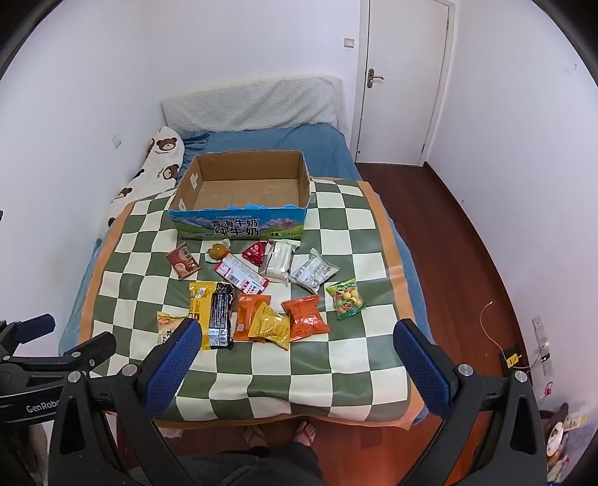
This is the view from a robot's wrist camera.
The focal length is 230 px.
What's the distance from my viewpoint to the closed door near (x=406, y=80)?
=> 142.6 cm
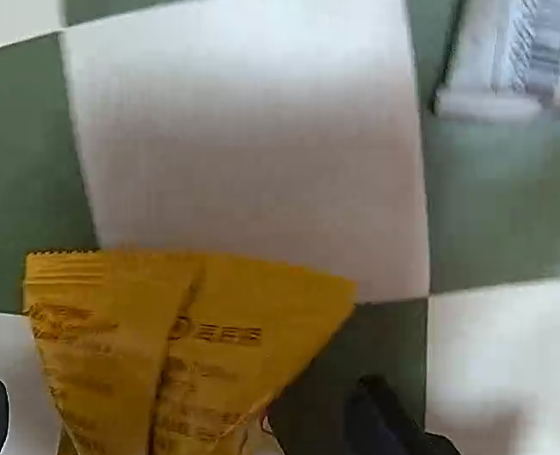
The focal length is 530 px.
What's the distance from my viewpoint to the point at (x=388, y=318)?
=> 11.5 cm
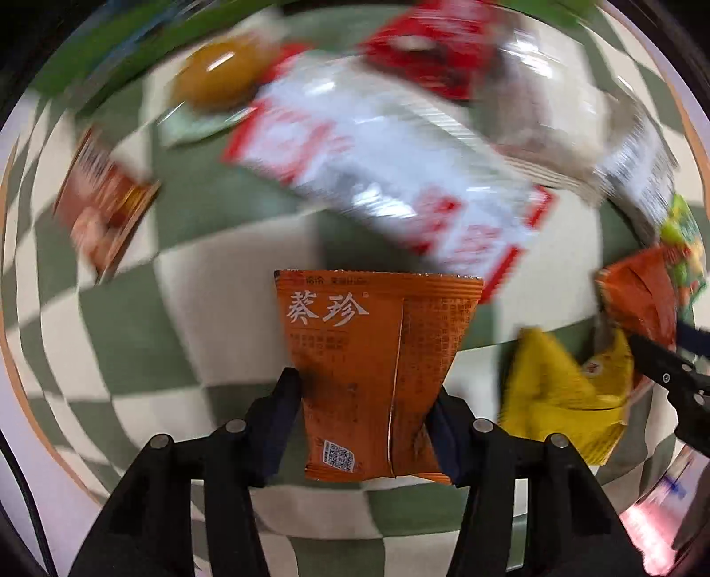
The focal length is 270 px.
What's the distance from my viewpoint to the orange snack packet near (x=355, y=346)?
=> 8.8 cm
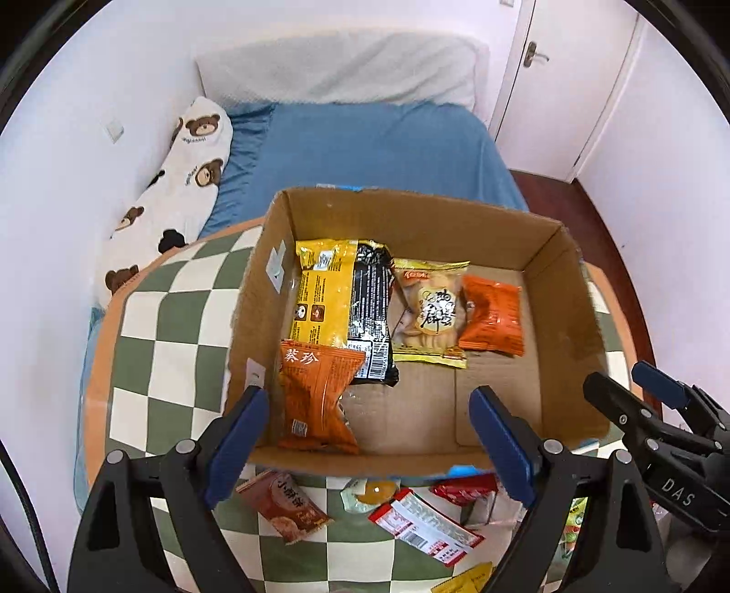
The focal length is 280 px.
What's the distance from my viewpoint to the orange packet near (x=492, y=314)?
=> 28.6 cm
